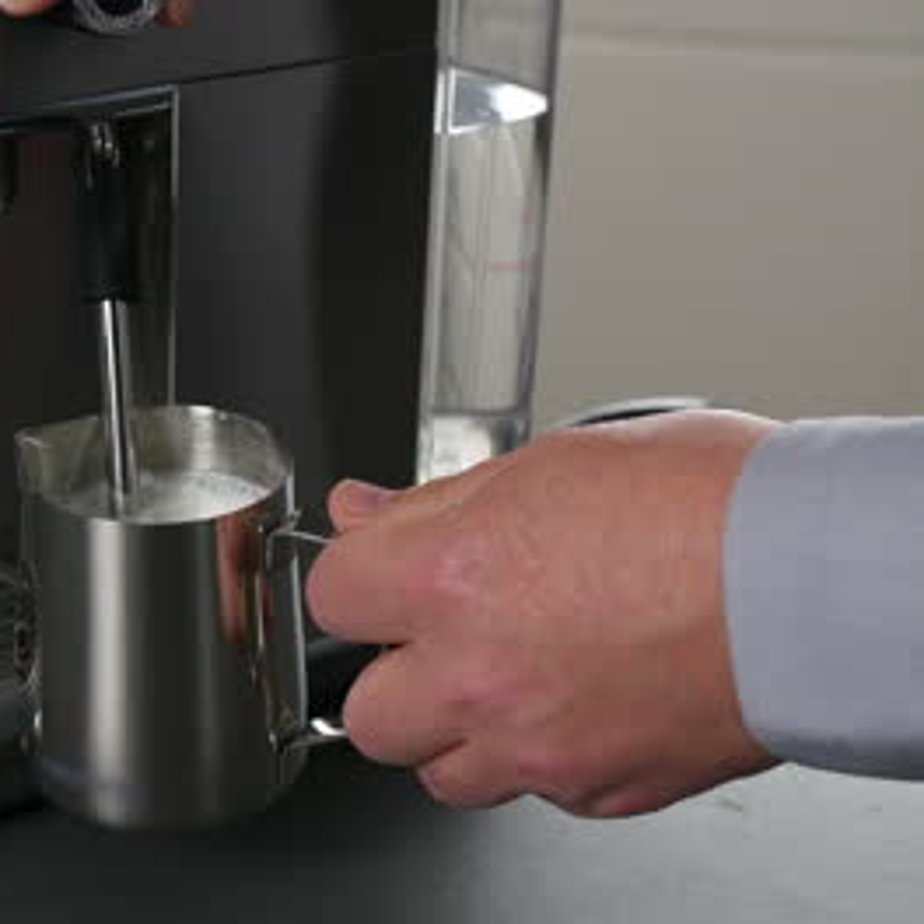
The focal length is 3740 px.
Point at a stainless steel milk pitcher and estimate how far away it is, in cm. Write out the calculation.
Location: (166, 621)
Endpoints: (155, 411), (176, 827)
Span in pixels = sqrt((176 - 155)^2 + (827 - 411)^2) = 417 px
Actual span ≈ 10.2 cm
Depth = focal length * actual span / span in pixels = 3740 * 10.2 / 417 = 91.5 cm
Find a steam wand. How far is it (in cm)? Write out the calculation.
Location: (113, 302)
Endpoints: (103, 124), (120, 512)
Span in pixels = sqrt((120 - 103)^2 + (512 - 124)^2) = 388 px
Actual span ≈ 10.3 cm
Depth = focal length * actual span / span in pixels = 3740 * 10.3 / 388 = 99.3 cm
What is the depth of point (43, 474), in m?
0.941
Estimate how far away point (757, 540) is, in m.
0.846
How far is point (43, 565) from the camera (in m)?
0.915
